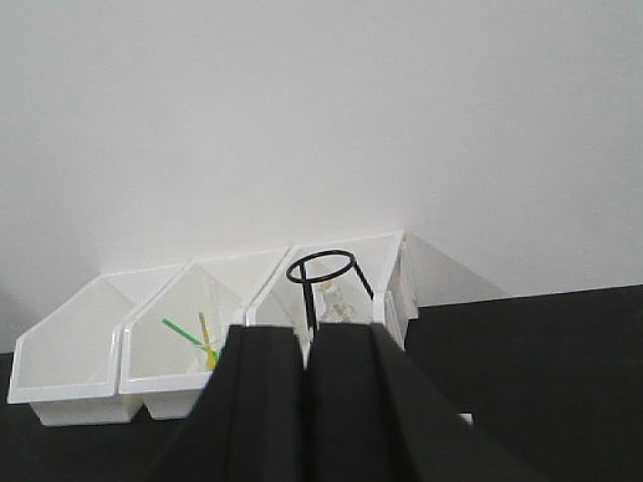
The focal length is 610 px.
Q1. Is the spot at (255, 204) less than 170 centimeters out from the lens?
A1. Yes

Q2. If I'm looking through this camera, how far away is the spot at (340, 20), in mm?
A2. It's roughly 718 millimeters from the lens.

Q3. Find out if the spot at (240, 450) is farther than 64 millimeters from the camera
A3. Yes

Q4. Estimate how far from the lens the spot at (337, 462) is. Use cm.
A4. Close to 8.2 centimeters.

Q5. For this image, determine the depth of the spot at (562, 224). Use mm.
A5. Around 751 millimeters.

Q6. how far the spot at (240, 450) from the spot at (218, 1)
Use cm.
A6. Looks like 74.3 centimeters.

